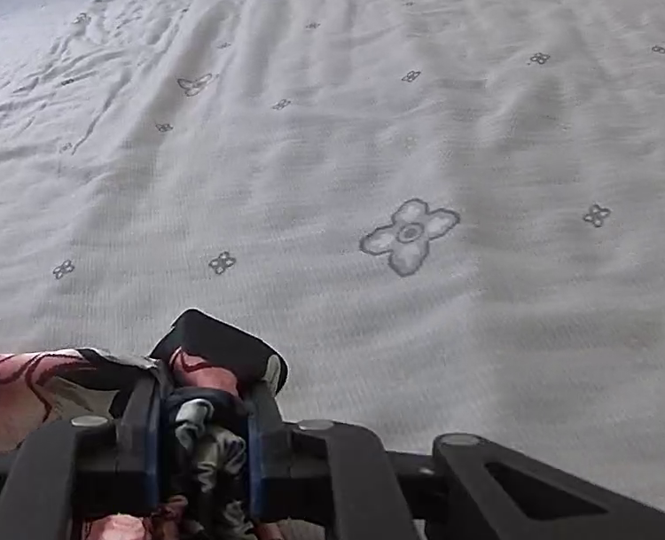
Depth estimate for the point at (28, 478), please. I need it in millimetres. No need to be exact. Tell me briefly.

Close to 72 millimetres.

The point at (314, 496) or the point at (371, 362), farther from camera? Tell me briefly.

The point at (371, 362).

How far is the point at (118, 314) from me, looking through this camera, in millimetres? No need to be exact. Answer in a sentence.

The depth is 283 millimetres.

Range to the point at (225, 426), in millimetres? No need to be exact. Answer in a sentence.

I'd say 123 millimetres.

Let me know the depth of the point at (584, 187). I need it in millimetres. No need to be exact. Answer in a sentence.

It's 280 millimetres away.

